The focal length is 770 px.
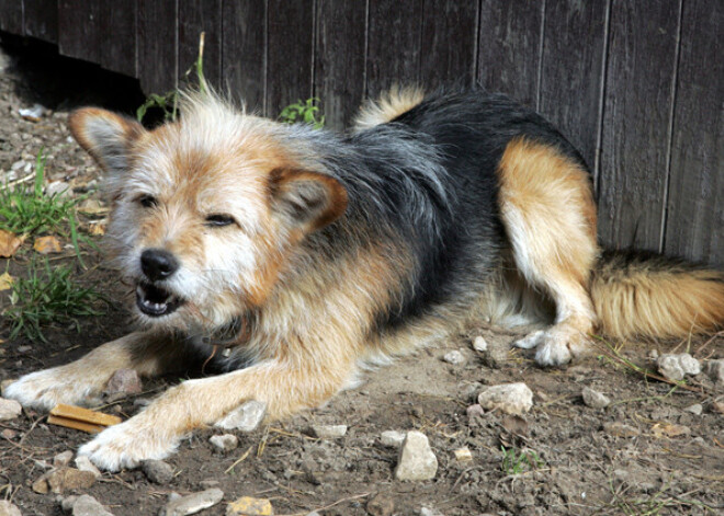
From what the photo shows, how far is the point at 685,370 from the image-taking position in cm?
334

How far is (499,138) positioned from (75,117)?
2134 millimetres

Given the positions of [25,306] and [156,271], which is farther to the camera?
[25,306]

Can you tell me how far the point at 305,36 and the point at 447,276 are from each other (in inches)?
88.7

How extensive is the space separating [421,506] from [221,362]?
4.52 feet

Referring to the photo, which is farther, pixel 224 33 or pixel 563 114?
pixel 224 33

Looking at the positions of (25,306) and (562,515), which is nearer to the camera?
(562,515)

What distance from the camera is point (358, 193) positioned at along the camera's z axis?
128 inches

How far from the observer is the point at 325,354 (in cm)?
327

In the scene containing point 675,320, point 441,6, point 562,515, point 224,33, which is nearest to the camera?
point 562,515

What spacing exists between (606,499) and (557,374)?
112 centimetres

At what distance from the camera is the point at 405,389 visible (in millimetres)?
3391

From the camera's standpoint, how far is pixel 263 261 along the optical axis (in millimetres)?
2959

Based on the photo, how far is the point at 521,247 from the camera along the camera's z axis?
4.00 meters

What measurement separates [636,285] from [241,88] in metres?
3.23

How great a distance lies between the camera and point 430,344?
3873 millimetres

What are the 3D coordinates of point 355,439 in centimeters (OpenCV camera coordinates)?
(-2, 68, 288)

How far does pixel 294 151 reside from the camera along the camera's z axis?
3145 mm

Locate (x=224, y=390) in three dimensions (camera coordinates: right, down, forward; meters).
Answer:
(-0.55, 0.53, 3.08)

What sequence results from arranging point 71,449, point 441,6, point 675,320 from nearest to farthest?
point 71,449
point 675,320
point 441,6

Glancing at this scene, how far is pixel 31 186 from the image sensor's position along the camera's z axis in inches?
221

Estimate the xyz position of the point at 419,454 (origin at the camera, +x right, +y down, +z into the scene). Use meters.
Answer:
(0.20, 0.67, 2.60)

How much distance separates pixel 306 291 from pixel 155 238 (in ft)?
2.29
